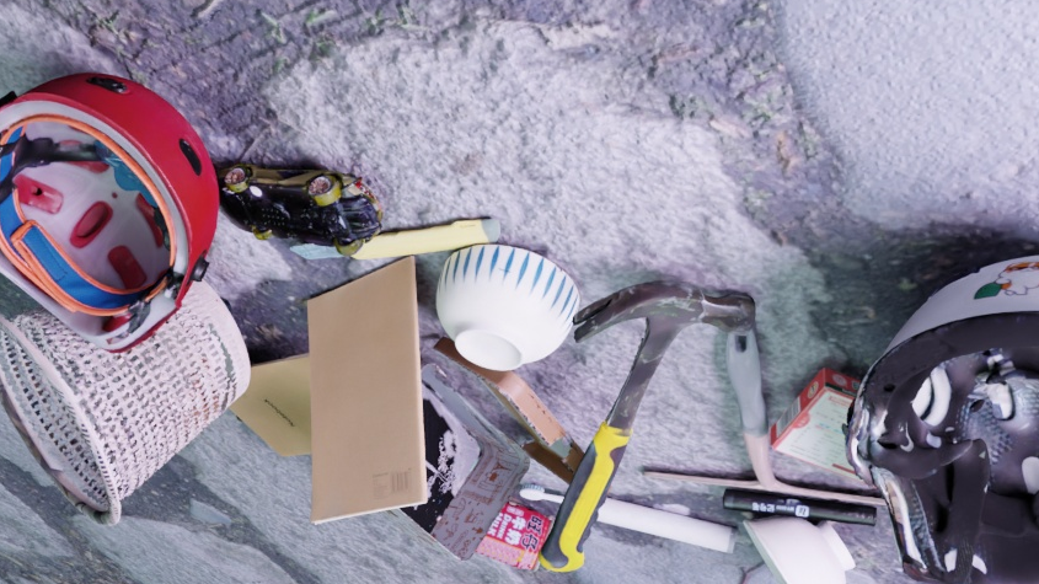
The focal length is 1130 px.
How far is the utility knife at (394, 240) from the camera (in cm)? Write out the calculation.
Edges: (299, 256), (500, 225)
True size parallel to the image plane ≈ 16.9 cm
Apparent size = sqrt((500 - 299)^2 + (256 - 225)^2) = 203 px
Distance from the camera = focal length * true size / apparent size = 1130 * 16.9 / 203 = 94.1 cm
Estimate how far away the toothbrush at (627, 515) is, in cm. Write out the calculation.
Edges: (521, 488), (734, 541)
True size parallel to the image plane ≈ 22.5 cm
Apparent size = sqrt((734 - 521)^2 + (541 - 488)^2) = 219 px
Distance from the camera = focal length * true size / apparent size = 1130 * 22.5 / 219 = 116.1 cm
